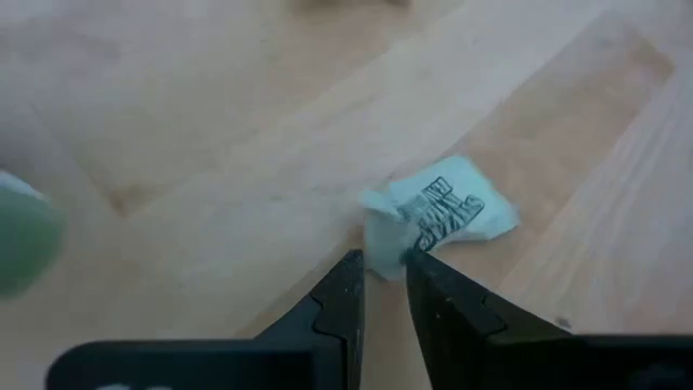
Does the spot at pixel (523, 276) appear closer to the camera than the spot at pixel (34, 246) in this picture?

no

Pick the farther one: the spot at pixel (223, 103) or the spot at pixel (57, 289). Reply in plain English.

The spot at pixel (223, 103) sits farther back.

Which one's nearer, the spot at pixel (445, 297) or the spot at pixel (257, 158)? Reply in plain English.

the spot at pixel (445, 297)

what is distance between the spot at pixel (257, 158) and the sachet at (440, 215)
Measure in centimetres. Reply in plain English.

That's roughly 6.3cm.

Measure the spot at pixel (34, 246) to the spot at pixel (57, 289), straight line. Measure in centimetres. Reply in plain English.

I'd say 1.3cm.

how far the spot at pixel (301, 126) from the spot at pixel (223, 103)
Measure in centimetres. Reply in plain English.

roughly 2.7cm

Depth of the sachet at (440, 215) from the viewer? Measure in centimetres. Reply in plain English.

I'd estimate 11.5cm.

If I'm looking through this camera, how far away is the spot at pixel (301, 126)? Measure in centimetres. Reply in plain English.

12.5cm, roughly.

